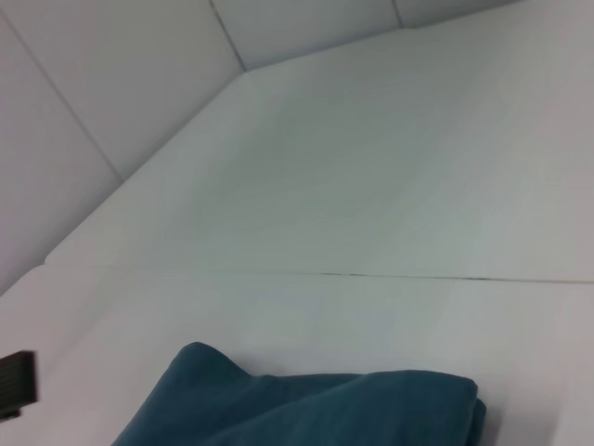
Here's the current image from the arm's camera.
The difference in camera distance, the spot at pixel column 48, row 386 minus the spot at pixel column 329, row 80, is -0.331 m.
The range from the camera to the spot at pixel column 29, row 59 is 0.888 m.
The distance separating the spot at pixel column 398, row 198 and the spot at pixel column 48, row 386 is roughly 0.410 m.
